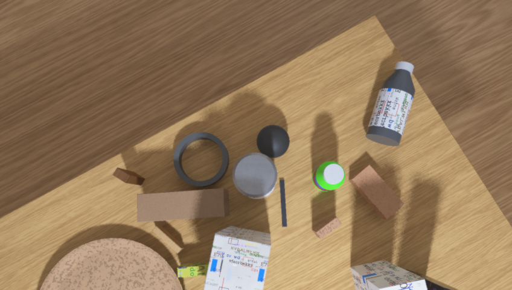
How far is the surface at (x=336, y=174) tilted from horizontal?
approx. 0 deg
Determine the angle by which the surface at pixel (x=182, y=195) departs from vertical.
approx. 90 deg
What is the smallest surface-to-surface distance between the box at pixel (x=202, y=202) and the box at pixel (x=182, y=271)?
approx. 7.5 centimeters
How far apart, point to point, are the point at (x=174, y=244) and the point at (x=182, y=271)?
approx. 4.6 centimeters
